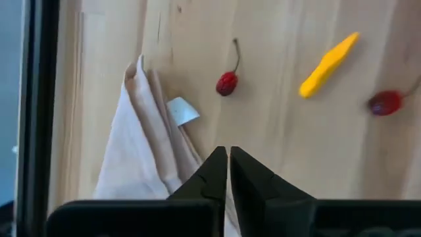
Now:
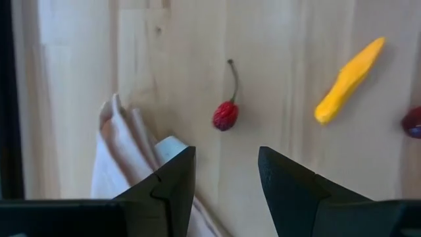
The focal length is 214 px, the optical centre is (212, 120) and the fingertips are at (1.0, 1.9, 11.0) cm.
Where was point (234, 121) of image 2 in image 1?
[233, 89]
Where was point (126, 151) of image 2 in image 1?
[144, 103]
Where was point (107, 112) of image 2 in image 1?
[132, 70]
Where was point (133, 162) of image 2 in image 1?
[149, 113]
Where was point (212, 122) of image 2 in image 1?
[215, 88]
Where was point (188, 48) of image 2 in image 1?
[202, 26]
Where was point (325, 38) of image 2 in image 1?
[314, 29]
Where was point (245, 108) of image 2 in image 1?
[243, 79]
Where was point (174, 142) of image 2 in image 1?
[182, 102]
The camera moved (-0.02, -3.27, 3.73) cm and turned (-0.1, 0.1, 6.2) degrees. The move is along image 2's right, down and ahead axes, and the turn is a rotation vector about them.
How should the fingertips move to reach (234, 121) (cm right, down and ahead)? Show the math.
Match in image 1: (233, 89)
Lens distortion: small
With the camera's turn undone = (233, 89) rotated by (0.1, -0.1, -6.2) degrees = (229, 87)
Disparity in y = 87 - 121 = -34 px
Pixels from centre = 87 - 120 = -33 px
Depth = (focal length × move down - pixels from centre × move ahead) / disparity = (214 × (-3.27) - (-33) × 3.73) / (-34) = (-699.78 - (-123.09)) / (-34) = -576.69 / (-34) = 17.0 cm
Right of the camera = (x - centre x) × depth / focal length = (234 - 212) × 17.0 / 214 = 1.7 cm
Down from the camera = (y - centre y) × depth / focal length = (121 - 120) × 17.0 / 214 = 0.1 cm
From the fingertips = (right, down, depth) - fingertips = (1.7, 0.1, 17.0) - (1.0, 1.9, 11.0) = (0.7, -1.8, 6.0) cm
Between the fingers? no
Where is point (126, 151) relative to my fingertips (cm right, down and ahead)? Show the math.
Match in image 1: (144, 103)
Lens distortion: small
With the camera's turn undone = (144, 103) rotated by (0.1, -0.1, -6.2) degrees = (142, 110)
Disparity in y = 110 - 151 = -41 px
Pixels from centre = 110 - 120 = -10 px
Depth = (focal length × move down - pixels from centre × move ahead) / disparity = (214 × (-3.27) - (-10) × 3.73) / (-41) = (-699.78 - (-37.3)) / (-41) = -662.48 / (-41) = 16.2 cm
Right of the camera = (x - centre x) × depth / focal length = (126 - 212) × 16.2 / 214 = -6.5 cm
Down from the camera = (y - centre y) × depth / focal length = (151 - 120) × 16.2 / 214 = 2.3 cm
From the fingertips = (right, down, depth) - fingertips = (-6.5, 2.3, 16.2) - (1.0, 1.9, 11.0) = (-7.5, 0.4, 5.2) cm
Between the fingers? no
